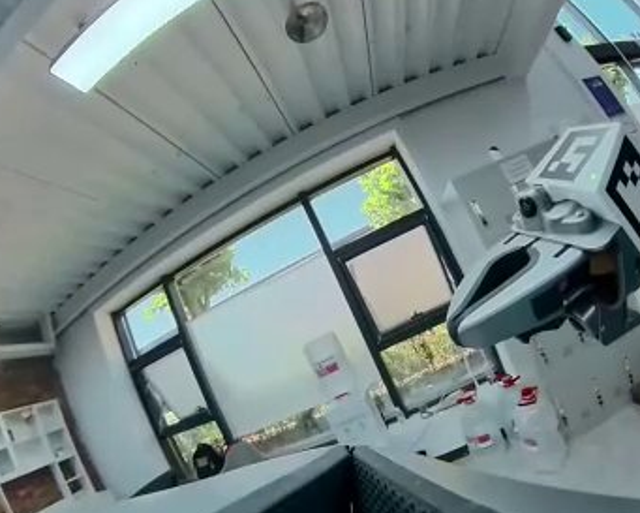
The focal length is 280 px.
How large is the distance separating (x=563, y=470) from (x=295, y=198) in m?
3.075

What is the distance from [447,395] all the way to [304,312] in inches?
60.77

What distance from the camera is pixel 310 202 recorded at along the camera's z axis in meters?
2.823

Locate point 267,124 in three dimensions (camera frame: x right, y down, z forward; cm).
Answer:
(-43.1, -108.0, 227.6)

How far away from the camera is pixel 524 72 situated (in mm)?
2275

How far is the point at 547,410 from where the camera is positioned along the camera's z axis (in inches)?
48.47

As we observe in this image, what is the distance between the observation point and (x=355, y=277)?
2.644 metres

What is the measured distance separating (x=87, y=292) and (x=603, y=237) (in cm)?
396.5

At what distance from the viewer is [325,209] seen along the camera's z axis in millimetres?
2813

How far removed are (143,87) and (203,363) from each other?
2557 mm

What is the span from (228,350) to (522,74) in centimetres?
414.5

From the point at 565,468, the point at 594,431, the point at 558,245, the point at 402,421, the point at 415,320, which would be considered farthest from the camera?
the point at 415,320

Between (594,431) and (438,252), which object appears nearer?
(594,431)

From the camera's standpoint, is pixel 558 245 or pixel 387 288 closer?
pixel 558 245

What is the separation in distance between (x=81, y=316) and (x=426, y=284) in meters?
4.001

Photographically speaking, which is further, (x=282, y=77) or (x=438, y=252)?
(x=438, y=252)

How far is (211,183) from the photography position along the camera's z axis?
8.606 ft

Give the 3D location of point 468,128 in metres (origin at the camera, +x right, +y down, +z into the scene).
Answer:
(1.304, -1.199, 2.328)

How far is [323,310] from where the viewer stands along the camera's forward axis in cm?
263.7

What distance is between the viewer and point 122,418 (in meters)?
2.601

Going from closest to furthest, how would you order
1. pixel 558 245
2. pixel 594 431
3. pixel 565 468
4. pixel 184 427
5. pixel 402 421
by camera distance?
1. pixel 558 245
2. pixel 565 468
3. pixel 594 431
4. pixel 402 421
5. pixel 184 427

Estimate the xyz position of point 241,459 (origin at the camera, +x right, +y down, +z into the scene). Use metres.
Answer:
(-0.746, 1.782, 2.094)

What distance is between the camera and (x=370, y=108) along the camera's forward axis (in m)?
2.421
